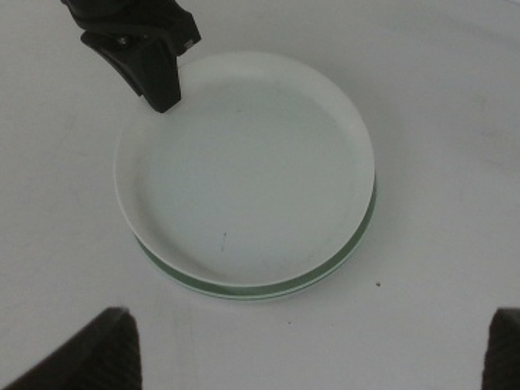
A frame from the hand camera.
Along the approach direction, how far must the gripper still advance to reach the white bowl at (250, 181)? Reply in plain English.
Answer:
The approach depth from the fingertips to the white bowl at (250, 181) is about 36.6 centimeters.
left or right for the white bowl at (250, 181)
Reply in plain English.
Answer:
Measured against the claw, the white bowl at (250, 181) lies left.
